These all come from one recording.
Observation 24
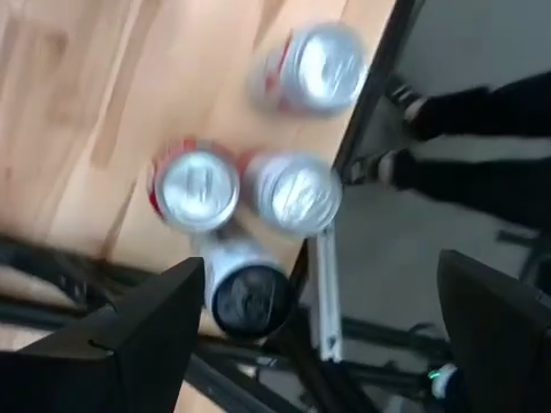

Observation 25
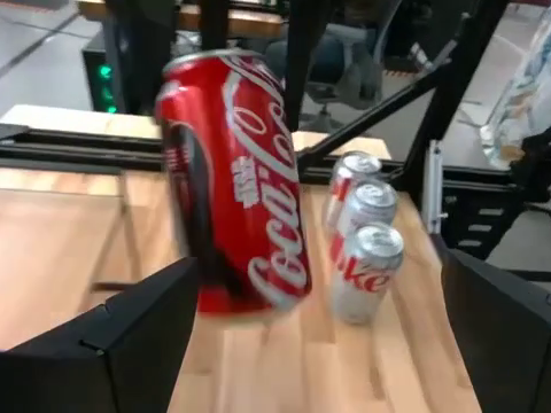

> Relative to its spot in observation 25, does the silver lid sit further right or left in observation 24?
left
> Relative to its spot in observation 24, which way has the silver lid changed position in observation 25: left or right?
right
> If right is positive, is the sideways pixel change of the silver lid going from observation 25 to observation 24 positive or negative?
negative
